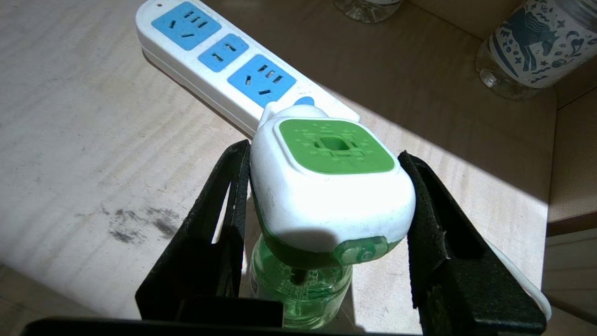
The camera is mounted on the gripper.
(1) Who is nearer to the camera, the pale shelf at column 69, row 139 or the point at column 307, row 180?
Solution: Should be the point at column 307, row 180.
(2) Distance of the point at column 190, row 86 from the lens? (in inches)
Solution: Somewhere near 8.5 in.
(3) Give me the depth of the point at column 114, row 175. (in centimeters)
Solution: It's roughly 19.1 cm from the lens.
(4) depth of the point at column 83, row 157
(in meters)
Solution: Around 0.192 m.
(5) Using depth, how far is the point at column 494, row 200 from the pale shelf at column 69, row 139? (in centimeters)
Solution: roughly 31.0 cm
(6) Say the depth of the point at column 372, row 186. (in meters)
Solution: The point at column 372, row 186 sits about 0.090 m away.
